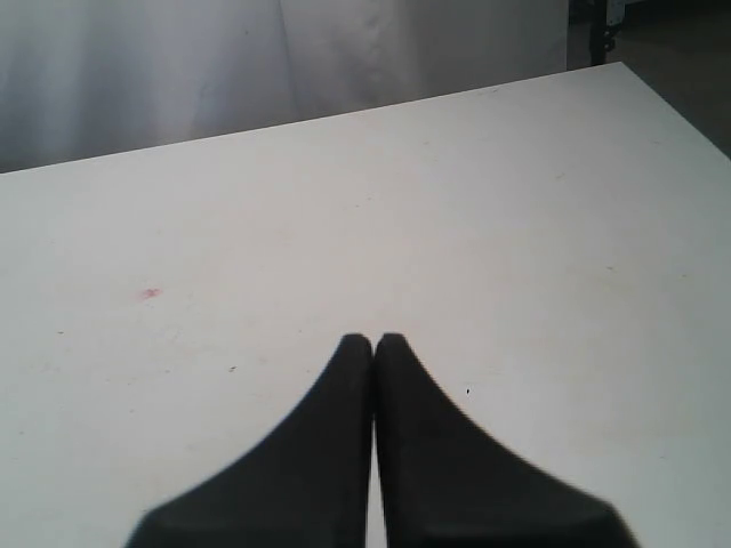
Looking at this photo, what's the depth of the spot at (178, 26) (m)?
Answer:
0.768
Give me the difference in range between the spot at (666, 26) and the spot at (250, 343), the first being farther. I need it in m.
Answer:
2.180
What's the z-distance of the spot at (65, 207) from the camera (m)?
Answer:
0.598
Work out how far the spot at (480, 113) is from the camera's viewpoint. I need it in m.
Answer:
0.603
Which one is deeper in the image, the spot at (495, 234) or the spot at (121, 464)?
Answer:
spot at (495, 234)
